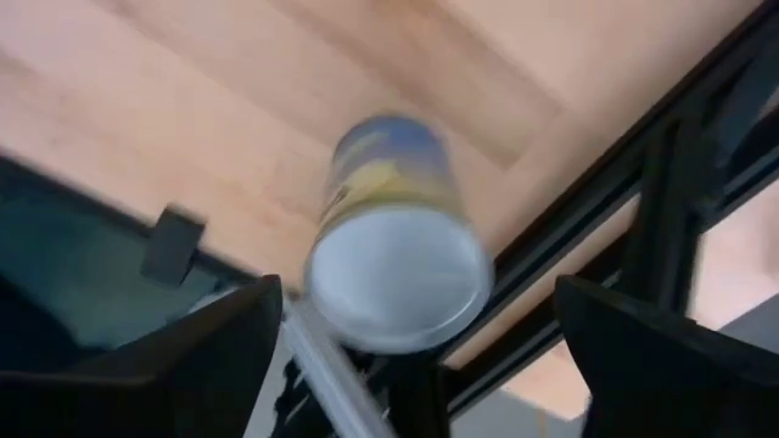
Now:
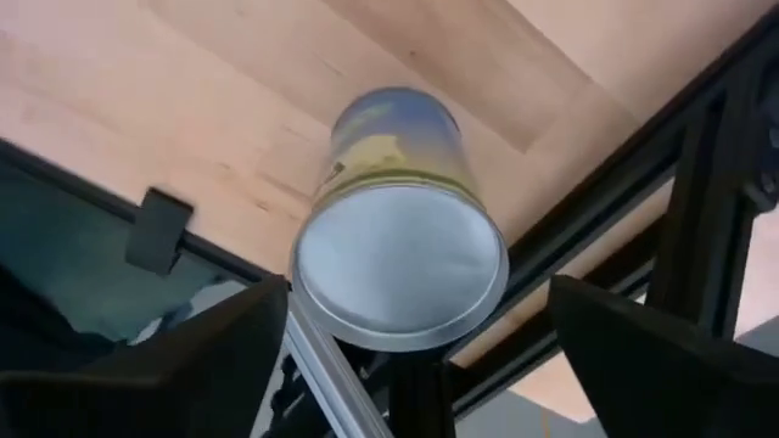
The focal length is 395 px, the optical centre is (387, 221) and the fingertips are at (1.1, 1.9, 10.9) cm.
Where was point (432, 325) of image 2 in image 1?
[426, 325]
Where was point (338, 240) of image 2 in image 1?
[345, 256]
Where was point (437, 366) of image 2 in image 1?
[432, 369]
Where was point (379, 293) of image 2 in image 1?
[379, 302]
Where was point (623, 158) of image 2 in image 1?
[596, 175]
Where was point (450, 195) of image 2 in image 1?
[441, 216]
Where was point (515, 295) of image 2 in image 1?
[503, 299]
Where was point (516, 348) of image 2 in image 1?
[504, 351]
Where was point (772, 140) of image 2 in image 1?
[716, 161]
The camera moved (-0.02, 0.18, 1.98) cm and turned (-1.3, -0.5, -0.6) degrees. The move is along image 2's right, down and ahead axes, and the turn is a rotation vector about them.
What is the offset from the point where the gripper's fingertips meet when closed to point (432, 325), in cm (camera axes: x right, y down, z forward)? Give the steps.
Match in image 1: (426, 325)
Lens distortion: small
With the camera's turn undone = (426, 325) rotated by (1.3, 0.5, 0.6) degrees = (428, 316)
Disparity in y = 316 - 325 = -9 px, too small to triangulate
Depth by eye ≈ 12.3 cm
Right of the camera = (x - centre x) · depth / focal length = (432 - 387) · 12.3 / 395 = 1.4 cm
Down from the camera = (y - centre y) · depth / focal length = (325 - 221) · 12.3 / 395 = 3.2 cm
Offset = (right, down, depth) - fingertips = (1.4, 3.2, 12.3) - (1.1, 1.9, 10.9) = (0.3, 1.3, 1.4) cm
Would the fingertips close on that exact spot? maybe
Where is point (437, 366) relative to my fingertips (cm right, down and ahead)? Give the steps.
Match in image 1: (432, 369)
Lens distortion: small
With the camera's turn undone = (432, 369) rotated by (1.3, 0.5, 0.6) degrees = (434, 359)
Disparity in y = 359 - 366 = -7 px, too small to triangulate
Depth by eye ≈ 26.2 cm
Right of the camera = (x - centre x) · depth / focal length = (437 - 387) · 26.2 / 395 = 3.3 cm
Down from the camera = (y - centre y) · depth / focal length = (366 - 221) · 26.2 / 395 = 9.6 cm
Offset = (right, down, depth) - fingertips = (3.3, 9.6, 26.2) - (1.1, 1.9, 10.9) = (2.2, 7.7, 15.3) cm
Would the fingertips close on that exact spot? no
